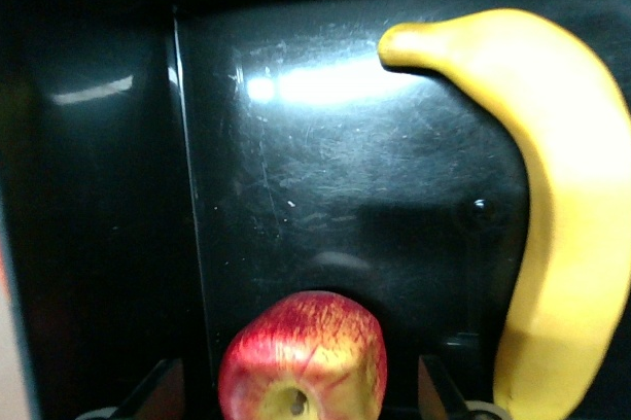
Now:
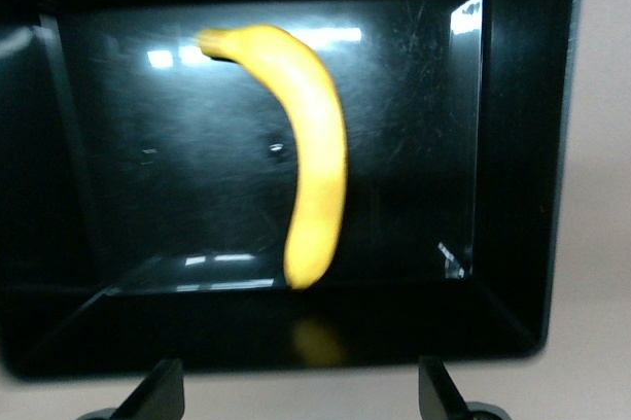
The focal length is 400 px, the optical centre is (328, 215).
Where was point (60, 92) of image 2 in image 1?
[180, 120]
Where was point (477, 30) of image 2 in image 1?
out of view
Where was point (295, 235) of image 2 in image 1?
[526, 352]
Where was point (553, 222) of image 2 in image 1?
out of view
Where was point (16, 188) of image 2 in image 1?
[116, 260]
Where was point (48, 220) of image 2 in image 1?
[153, 302]
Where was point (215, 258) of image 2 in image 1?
hidden
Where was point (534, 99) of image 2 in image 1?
out of view
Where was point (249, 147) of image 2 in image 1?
[439, 202]
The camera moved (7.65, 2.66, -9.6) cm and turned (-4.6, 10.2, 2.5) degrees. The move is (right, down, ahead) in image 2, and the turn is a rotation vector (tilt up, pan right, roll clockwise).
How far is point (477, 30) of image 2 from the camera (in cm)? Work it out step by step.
Same point in image 1: out of view, so can't triangulate
Depth by eye: about 27.5 cm
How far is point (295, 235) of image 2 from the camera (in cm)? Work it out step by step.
Same point in image 1: (526, 352)
Lens distortion: small
Without the rotation = (526, 352) rotated by (4.6, -10.2, -2.5) degrees = (445, 303)
Shift in x = 445 - 295 = 150 px
Pixels from centre = 445 - 328 = 117 px
Depth = (focal length * move right - pixels from centre * move ahead) / shift = (400 * 7.65 - 117 * (-9.6)) / 150 = (3060 - (-1123.2)) / 150 = 4183.2 / 150 = 27.9 cm
